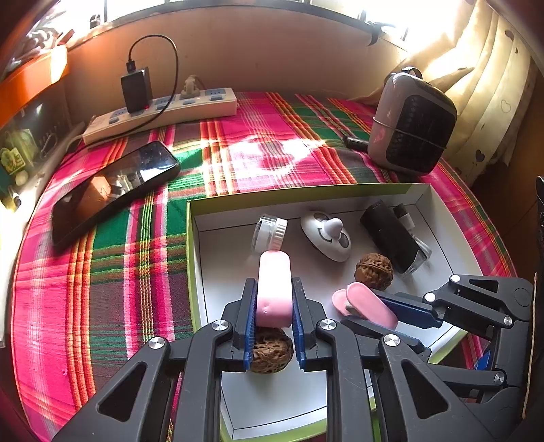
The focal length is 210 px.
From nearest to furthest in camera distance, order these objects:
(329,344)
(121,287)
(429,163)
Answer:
(329,344) < (121,287) < (429,163)

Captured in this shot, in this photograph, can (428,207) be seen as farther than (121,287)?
Yes

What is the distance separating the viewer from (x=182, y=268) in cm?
13.7

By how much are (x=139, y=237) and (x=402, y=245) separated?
0.21 meters

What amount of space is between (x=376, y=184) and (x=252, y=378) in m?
0.17

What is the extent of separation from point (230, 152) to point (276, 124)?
0.340 feet

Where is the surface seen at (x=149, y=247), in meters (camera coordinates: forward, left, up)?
(0.142, 0.095, -0.012)

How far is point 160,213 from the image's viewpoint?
0.528 ft

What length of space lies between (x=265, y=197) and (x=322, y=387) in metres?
0.13

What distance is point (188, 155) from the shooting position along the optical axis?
0.21 m

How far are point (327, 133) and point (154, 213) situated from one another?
25.0cm

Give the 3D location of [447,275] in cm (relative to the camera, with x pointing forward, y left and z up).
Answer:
(15.6, -18.2, -4.7)

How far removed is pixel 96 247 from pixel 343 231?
20.6 centimetres

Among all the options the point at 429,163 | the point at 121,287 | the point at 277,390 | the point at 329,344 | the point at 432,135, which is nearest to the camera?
the point at 329,344

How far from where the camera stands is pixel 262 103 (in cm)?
31.6

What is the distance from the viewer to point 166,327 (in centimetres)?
11.2

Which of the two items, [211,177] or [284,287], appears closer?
[284,287]

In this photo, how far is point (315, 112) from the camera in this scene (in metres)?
0.32

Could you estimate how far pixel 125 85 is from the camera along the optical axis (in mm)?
187

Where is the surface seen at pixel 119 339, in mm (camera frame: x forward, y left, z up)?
(100, 103, -74)

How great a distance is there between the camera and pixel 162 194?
0.17 metres

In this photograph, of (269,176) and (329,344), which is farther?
(269,176)

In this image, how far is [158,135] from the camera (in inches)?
9.24
